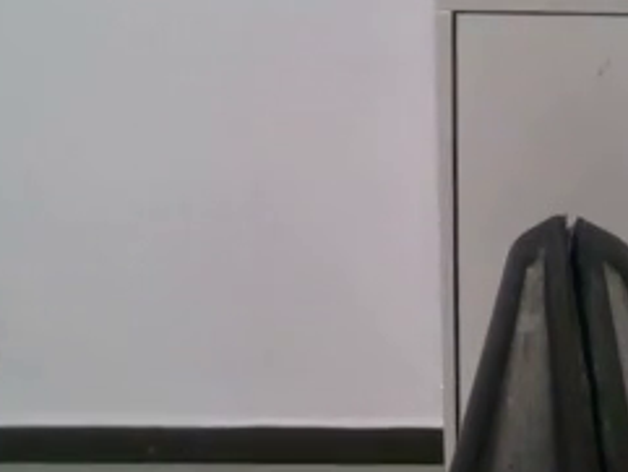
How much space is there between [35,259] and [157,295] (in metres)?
0.143

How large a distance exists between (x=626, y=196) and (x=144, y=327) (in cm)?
73.4

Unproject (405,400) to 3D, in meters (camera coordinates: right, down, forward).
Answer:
(0.127, 0.229, 1.182)

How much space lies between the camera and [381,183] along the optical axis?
38.09 inches

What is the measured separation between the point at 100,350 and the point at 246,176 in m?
0.358

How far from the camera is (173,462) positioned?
129.6 cm

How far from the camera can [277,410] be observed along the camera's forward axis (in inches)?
48.17

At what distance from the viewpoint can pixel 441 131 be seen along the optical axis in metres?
0.535

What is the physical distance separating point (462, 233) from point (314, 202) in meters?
0.407

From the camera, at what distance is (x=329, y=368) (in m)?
1.161

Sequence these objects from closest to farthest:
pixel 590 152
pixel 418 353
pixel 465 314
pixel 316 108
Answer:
pixel 590 152
pixel 465 314
pixel 316 108
pixel 418 353

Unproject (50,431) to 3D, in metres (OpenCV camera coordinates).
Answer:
(-0.361, 0.278, 1.290)

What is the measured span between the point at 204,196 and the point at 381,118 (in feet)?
0.751

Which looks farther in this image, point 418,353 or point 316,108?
point 418,353

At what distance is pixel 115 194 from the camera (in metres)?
1.029

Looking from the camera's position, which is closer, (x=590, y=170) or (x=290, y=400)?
(x=590, y=170)

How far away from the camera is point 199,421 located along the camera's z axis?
1253 mm

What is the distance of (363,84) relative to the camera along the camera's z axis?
35.33 inches

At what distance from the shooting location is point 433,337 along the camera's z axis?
43.43 inches

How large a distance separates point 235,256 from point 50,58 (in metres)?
0.289

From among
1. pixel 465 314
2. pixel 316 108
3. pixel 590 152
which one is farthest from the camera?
pixel 316 108

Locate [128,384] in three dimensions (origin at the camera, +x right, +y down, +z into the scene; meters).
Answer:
(-0.243, 0.203, 1.224)

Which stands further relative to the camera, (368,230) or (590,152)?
(368,230)
